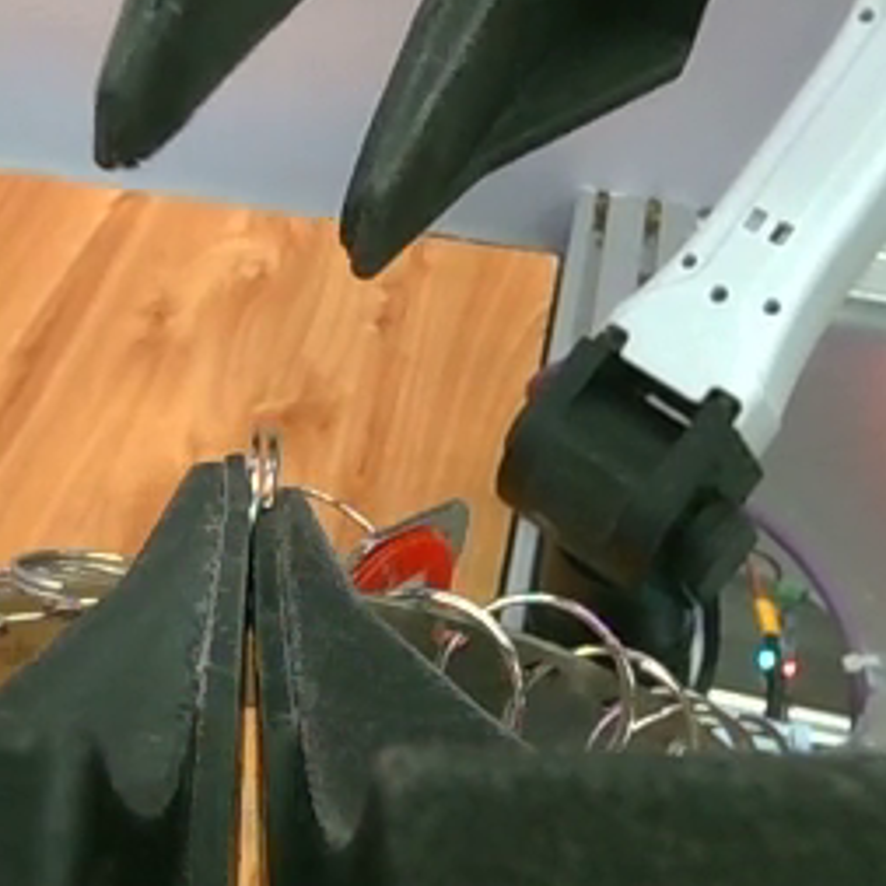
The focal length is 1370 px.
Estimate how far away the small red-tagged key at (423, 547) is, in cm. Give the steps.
Real size ≈ 4.6 cm
Edge pixels: (357, 551), (462, 545)
Size in pixels = √((462 − 357)² + (551 − 545)²) = 105 px
Depth = focal length × real size ÷ size in pixels = 1370 × 4.6 ÷ 105 = 60.0 cm
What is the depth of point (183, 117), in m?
0.17
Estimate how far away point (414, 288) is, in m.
0.75
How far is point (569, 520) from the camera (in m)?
0.49
